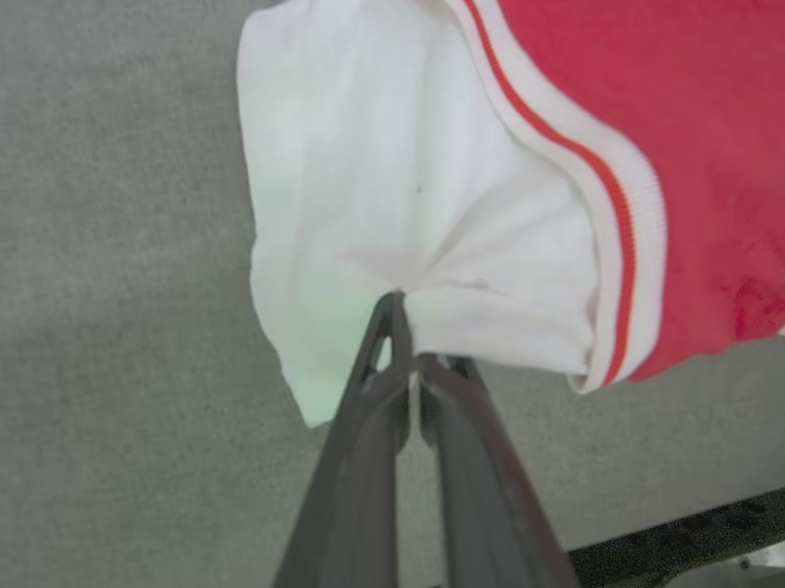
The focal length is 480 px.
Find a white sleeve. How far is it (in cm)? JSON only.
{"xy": [397, 217], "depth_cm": 15.5}
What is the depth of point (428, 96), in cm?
16.3
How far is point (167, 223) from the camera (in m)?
0.17
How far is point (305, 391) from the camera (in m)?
0.16
